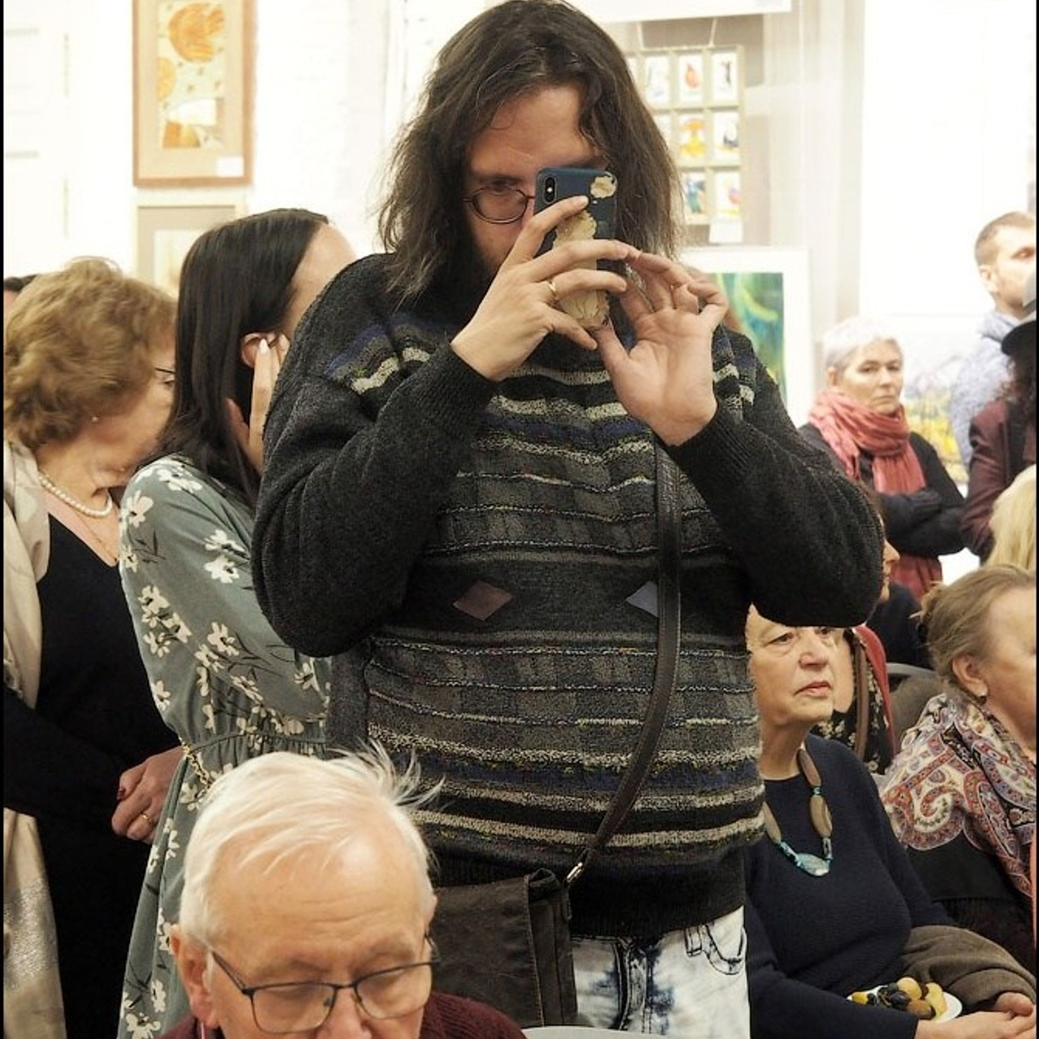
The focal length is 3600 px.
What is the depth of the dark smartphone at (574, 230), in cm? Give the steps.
Edge pixels: (590, 168), (585, 328)
Physical size parallel to the image plane ≈ 14.7 cm
Apparent size = √((590 - 585)² + (328 - 168)²) = 160 px
Depth = focal length · physical size / apparent size = 3600 · 14.7 / 160 = 330.8 cm
